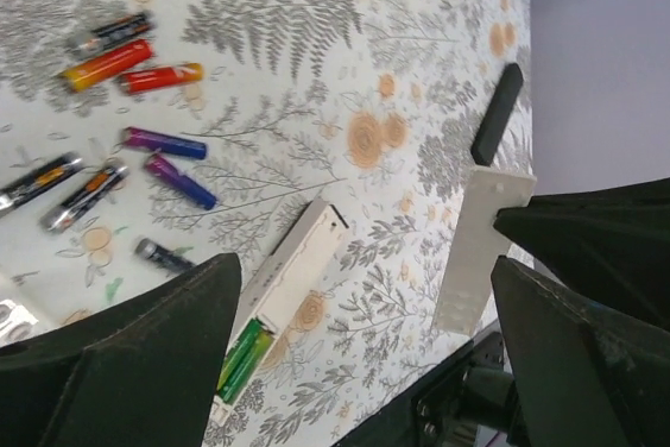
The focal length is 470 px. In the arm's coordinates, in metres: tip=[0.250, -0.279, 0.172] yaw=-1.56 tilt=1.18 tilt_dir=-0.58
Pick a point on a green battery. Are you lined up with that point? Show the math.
Green battery: pixel (239, 378)
Spot straight below the gripper: (138, 244)
Error right in the picture ≈ 0.049 m
Error up in the picture ≈ -0.080 m
Picture right, in the arm's axes = (cos(yaw), sin(yaw)) = (cos(-1.56), sin(-1.56)) = (0.011, -1.000)
Picture up, in the arm's axes = (-sin(yaw), cos(yaw)) = (1.000, 0.011)
Move = error right × picture right + error up × picture up = 0.049 × (0.011, -1.000) + (-0.080) × (1.000, 0.011) = (-0.079, -0.050) m
Goal = tip + move = (0.250, -0.279) + (-0.079, -0.050) = (0.171, -0.329) m
Distance to move = √((-0.079)² + (-0.050)²) = 0.093 m
Lined up (within 0.02 m)? 0.093 ≥ 0.02, so no
